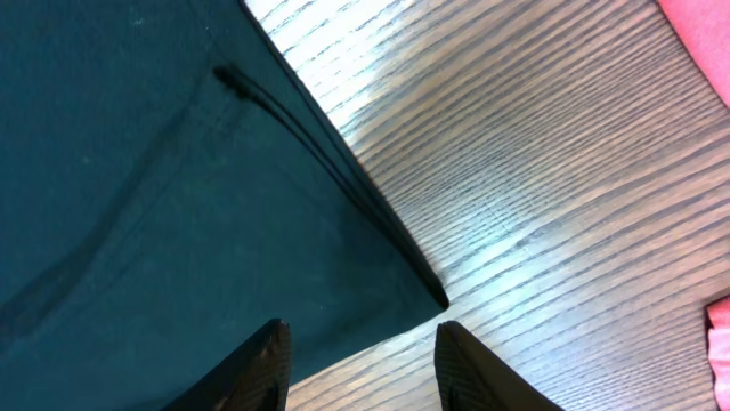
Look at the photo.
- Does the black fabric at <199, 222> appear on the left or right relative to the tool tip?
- left
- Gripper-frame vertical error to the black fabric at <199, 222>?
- down: 0.8 in
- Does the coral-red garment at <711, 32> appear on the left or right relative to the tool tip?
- right
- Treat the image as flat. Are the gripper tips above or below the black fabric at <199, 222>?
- below
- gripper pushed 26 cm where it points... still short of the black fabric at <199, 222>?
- no
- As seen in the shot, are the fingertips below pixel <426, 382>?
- no
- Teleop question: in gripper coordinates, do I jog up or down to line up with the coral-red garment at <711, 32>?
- up
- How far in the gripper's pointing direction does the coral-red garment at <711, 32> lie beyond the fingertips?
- 3.5 in
